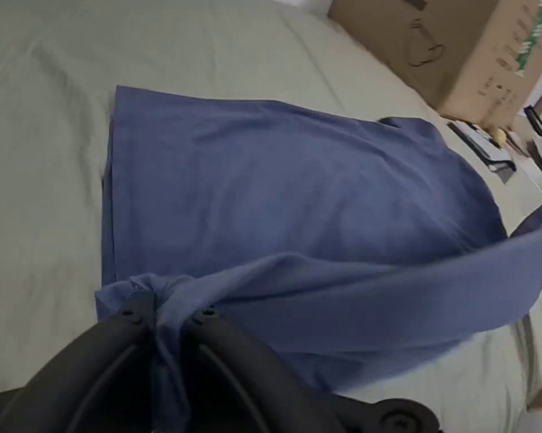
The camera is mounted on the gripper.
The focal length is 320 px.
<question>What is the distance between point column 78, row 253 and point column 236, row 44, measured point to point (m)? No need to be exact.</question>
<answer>Approximately 0.48 metres</answer>
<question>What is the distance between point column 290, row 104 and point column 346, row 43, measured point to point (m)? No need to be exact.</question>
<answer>Approximately 0.59 metres</answer>
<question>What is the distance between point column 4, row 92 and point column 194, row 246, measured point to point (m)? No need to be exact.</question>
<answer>Approximately 0.28 metres</answer>
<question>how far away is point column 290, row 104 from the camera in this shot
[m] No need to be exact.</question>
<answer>Approximately 0.42 metres</answer>
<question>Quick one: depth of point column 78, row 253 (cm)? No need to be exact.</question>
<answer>Approximately 20 centimetres</answer>
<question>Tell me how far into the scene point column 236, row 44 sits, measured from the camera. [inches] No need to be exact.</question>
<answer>Approximately 21 inches</answer>
